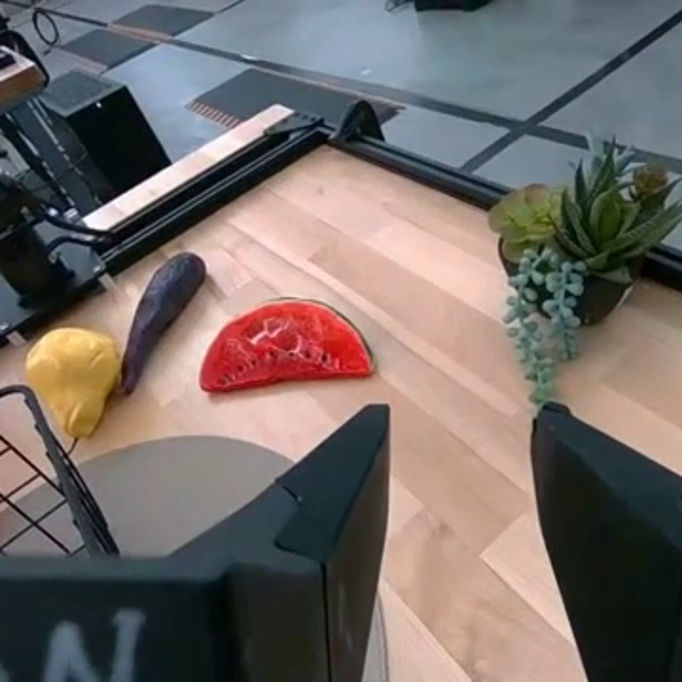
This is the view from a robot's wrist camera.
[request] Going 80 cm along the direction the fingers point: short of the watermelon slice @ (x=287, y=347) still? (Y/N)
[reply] N.
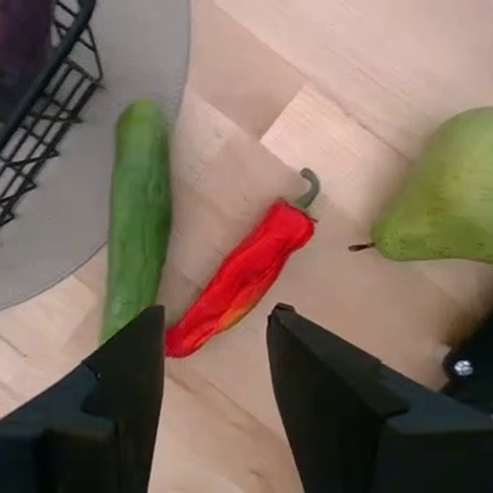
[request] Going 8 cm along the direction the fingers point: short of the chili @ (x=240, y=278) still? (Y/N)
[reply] Y.
